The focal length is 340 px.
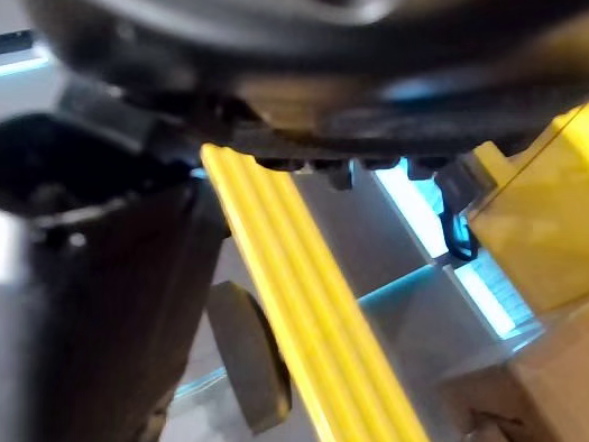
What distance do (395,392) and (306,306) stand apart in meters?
0.079

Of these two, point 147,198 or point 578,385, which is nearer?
point 147,198

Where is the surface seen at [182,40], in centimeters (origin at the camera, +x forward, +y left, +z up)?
(4.6, 1.4, 2.3)

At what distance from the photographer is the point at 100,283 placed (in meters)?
0.066

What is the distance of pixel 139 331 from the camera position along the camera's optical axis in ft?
0.269

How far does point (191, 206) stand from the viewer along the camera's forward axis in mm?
79

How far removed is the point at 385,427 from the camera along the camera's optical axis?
19.1 cm

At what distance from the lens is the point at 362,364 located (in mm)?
206

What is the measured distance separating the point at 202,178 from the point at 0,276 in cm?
4.2

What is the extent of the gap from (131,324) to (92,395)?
0.018 metres

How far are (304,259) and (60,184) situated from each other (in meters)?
0.177

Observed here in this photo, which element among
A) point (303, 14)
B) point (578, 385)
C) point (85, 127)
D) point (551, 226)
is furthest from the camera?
point (551, 226)

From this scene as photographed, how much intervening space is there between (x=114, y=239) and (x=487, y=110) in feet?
0.216

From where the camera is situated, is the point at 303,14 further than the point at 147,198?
No

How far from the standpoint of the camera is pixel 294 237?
231 millimetres

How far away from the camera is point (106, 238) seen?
0.063m

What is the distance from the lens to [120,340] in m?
0.077

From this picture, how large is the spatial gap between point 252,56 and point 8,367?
0.216ft

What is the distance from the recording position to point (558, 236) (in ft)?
1.787

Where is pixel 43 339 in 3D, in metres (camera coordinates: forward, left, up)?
(0.061, 0.043, -0.021)

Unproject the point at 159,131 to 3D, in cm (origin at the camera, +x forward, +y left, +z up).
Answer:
(6.8, 2.6, 1.7)

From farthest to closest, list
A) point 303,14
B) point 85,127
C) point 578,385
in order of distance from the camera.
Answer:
point 578,385 → point 85,127 → point 303,14

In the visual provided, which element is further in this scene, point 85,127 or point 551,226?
point 551,226
